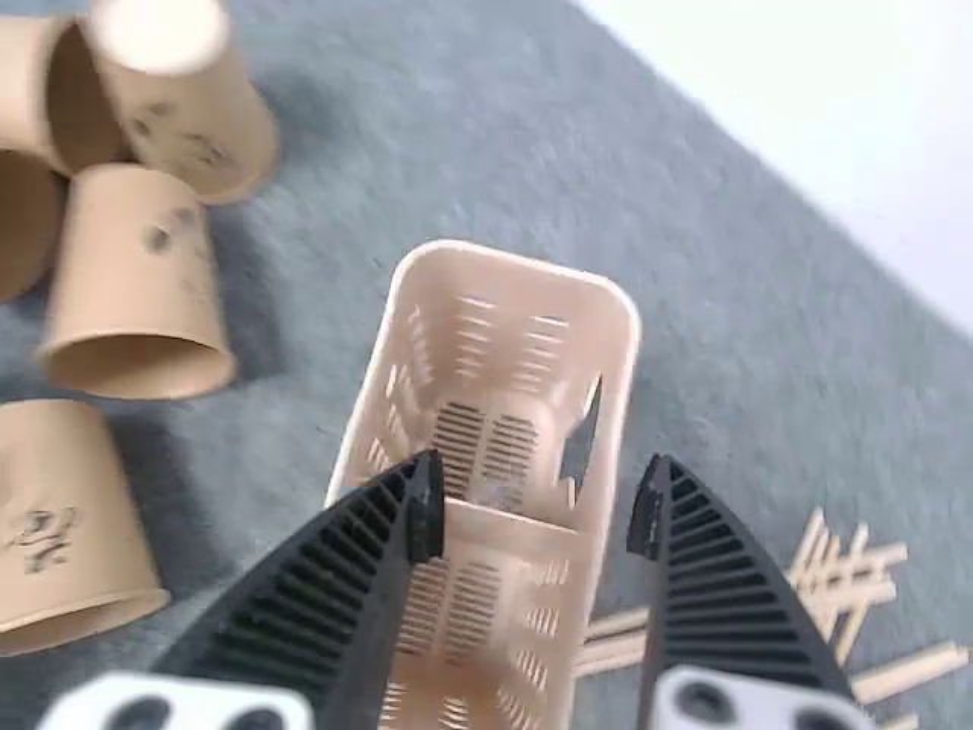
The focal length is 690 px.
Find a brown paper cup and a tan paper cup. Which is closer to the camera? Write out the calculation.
Brown paper cup: pixel (154, 292), depth ≈ 30.8 cm
Tan paper cup: pixel (32, 198), depth ≈ 35.1 cm
Comparison: 30.8 < 35.1
Answer: brown paper cup
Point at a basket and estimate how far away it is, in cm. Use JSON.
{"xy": [475, 639], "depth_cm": 32.3}
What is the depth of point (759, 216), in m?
0.448
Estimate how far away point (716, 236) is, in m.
0.441
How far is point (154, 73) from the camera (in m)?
0.308
